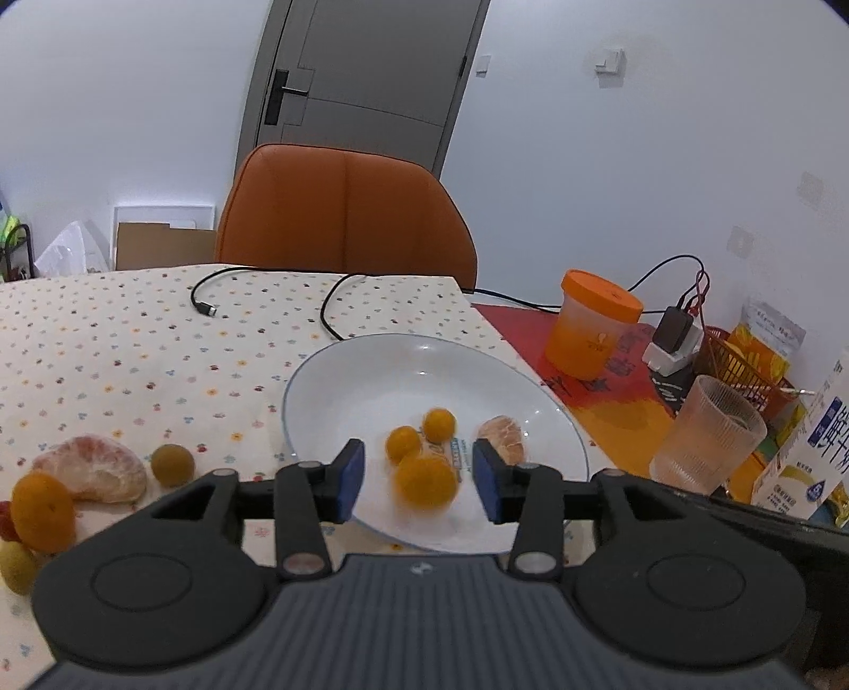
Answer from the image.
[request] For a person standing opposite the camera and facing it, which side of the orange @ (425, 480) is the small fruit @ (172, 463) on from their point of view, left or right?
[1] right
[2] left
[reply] [1] right
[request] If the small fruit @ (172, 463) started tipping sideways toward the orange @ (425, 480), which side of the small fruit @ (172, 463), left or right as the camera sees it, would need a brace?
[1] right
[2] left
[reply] [1] right
